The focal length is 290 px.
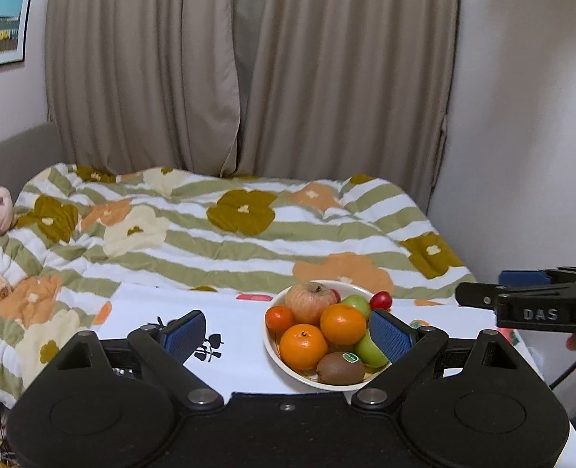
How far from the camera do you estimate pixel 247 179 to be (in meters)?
1.33

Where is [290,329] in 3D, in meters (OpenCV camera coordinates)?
(0.003, 0.121, 0.350)

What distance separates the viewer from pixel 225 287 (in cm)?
75.0

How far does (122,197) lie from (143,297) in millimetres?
885

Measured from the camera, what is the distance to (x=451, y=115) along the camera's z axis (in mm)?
1175

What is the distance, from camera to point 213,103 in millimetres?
1098

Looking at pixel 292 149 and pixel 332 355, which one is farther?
pixel 292 149

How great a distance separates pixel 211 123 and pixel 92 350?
1.22 meters

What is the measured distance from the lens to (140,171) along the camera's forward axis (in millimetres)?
1367

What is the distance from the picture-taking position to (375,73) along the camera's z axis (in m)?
1.15

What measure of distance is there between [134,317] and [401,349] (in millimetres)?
415

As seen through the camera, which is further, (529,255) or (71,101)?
(71,101)

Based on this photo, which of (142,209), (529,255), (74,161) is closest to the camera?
(529,255)

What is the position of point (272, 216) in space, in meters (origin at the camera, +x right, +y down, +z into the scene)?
(-0.054, -0.059, 0.979)

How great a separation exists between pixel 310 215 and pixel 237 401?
3.082 feet

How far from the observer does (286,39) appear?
107.4 centimetres

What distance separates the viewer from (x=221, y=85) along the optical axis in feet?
3.42

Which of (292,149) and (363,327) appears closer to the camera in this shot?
(363,327)

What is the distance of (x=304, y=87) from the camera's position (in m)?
1.21

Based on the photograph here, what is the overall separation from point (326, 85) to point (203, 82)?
1.812 ft

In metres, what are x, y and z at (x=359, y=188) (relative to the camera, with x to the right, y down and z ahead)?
(0.310, -0.199, 1.215)

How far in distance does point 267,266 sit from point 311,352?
1.626 ft

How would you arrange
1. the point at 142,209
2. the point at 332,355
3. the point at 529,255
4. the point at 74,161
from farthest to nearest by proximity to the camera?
the point at 74,161, the point at 142,209, the point at 529,255, the point at 332,355
